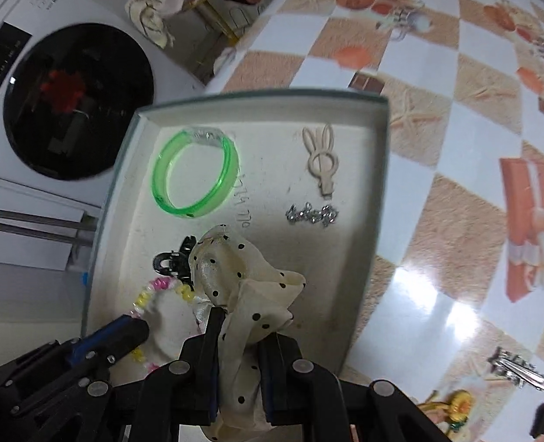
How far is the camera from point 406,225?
0.491 ft

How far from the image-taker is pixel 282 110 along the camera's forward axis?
177 mm

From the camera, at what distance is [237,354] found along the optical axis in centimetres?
8.0

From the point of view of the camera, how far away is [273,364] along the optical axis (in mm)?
75

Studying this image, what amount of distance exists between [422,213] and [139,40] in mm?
896

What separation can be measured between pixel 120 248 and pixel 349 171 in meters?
0.21

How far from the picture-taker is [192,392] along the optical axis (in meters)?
0.06

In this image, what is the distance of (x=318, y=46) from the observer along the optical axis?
20.1cm

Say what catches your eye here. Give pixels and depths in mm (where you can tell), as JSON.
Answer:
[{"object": "green bangle", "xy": [196, 176]}, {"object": "yellow flower tie", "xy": [456, 407]}, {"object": "shallow white tray", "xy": [371, 196], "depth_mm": 157}, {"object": "cream polka-dot scrunchie", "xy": [245, 296]}, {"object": "pink-and-yellow spiral hair tie", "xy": [148, 296]}, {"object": "rhinestone clip", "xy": [313, 214], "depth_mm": 167}]

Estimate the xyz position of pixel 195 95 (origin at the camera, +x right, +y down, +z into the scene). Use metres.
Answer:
(-0.286, -0.504, 0.943)

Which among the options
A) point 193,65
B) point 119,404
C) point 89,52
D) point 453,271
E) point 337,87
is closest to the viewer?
point 119,404

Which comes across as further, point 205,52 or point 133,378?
point 205,52

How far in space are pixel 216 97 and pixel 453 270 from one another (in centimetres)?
19.7

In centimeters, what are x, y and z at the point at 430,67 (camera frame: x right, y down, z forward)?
(13.2, -12.7, 16.2)

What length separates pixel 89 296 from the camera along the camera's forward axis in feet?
0.63

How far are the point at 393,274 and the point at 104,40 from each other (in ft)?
2.86

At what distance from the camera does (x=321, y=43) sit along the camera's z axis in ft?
0.66

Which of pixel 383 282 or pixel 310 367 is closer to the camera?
pixel 310 367
